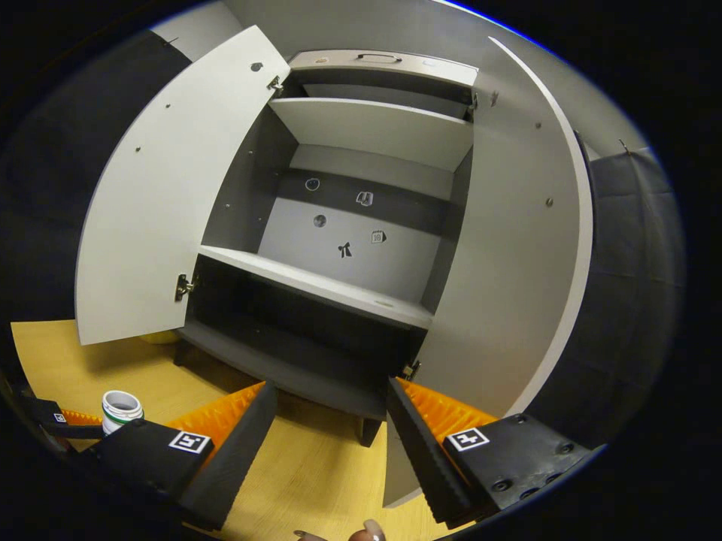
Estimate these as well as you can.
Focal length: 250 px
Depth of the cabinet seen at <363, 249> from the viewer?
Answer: 64.9 cm.
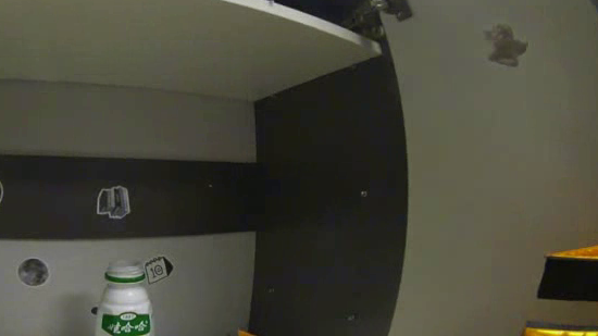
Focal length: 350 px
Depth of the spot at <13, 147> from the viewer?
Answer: 31.1 cm.
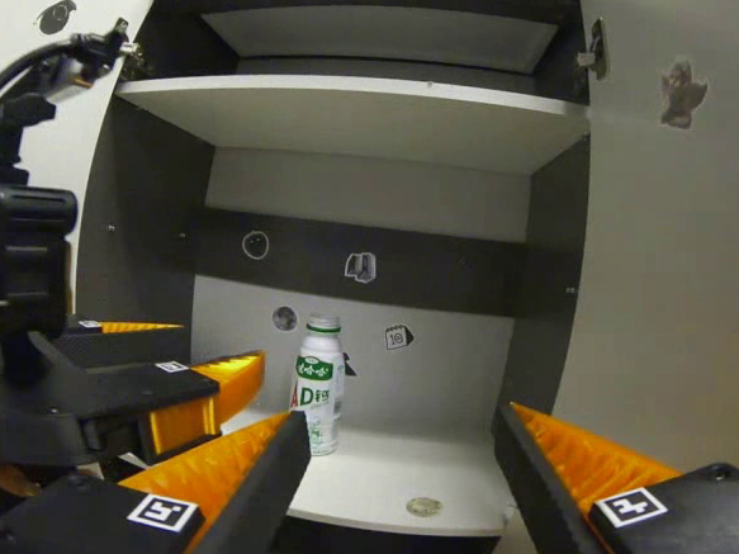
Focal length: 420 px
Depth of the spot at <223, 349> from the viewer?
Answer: 61.1 cm.
